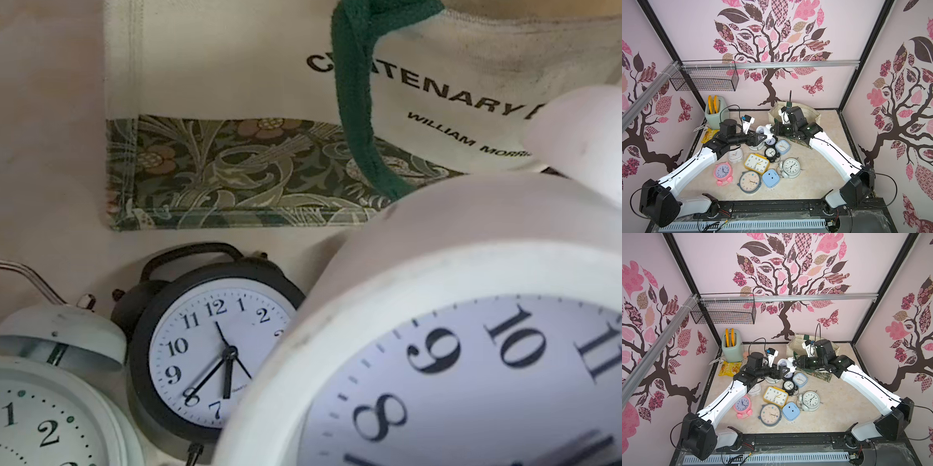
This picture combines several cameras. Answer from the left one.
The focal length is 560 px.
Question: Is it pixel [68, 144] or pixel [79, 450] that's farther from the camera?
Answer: Pixel [68, 144].

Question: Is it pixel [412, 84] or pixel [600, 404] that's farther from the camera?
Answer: Pixel [412, 84].

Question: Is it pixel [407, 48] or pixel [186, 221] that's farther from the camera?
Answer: Pixel [186, 221].

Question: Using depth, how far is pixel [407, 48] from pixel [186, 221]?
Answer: Approx. 7.7 inches.

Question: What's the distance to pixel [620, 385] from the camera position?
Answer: Approx. 2.7 inches.

